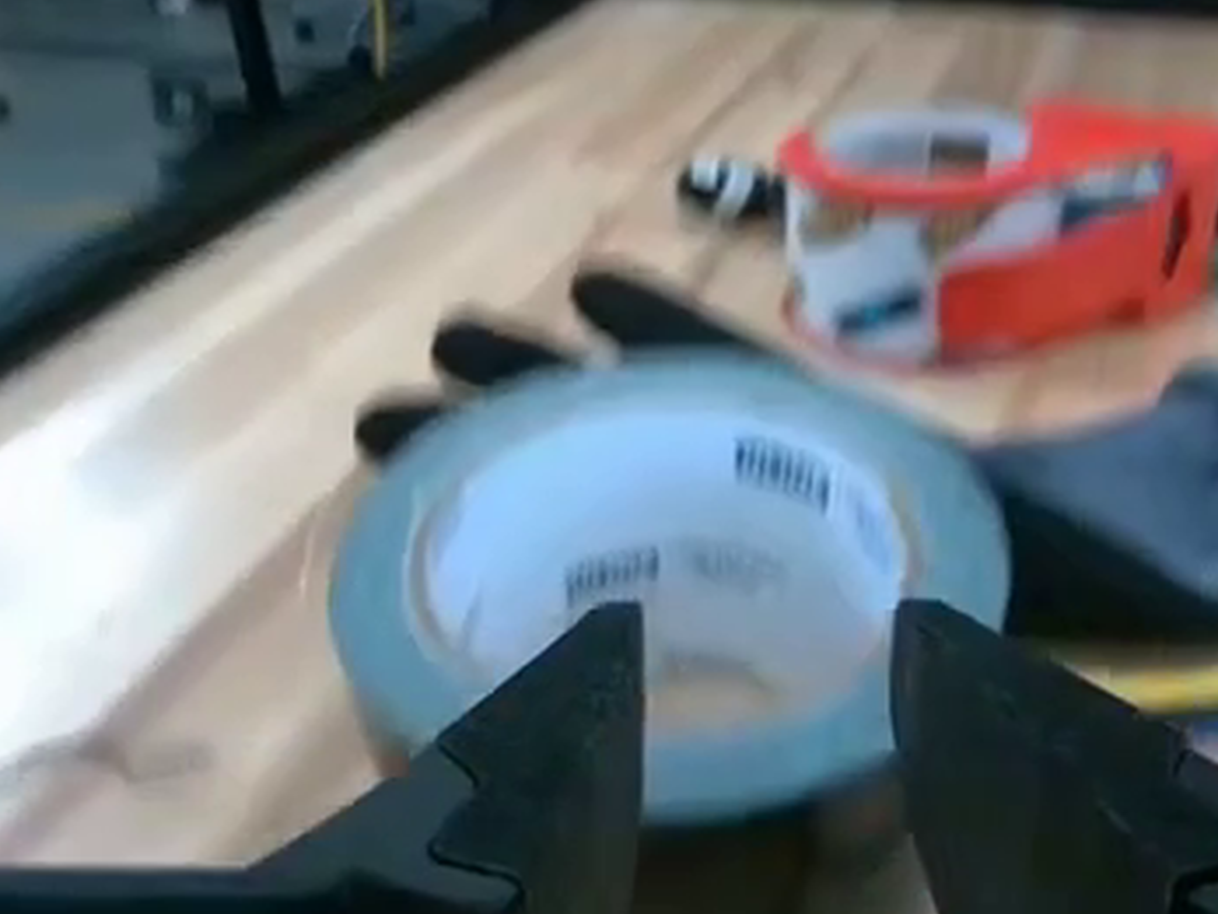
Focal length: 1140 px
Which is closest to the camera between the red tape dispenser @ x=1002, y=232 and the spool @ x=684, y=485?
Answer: The spool
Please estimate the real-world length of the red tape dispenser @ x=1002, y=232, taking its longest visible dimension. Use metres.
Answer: 0.130 m
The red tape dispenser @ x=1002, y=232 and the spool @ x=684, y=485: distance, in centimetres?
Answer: 15.4 cm
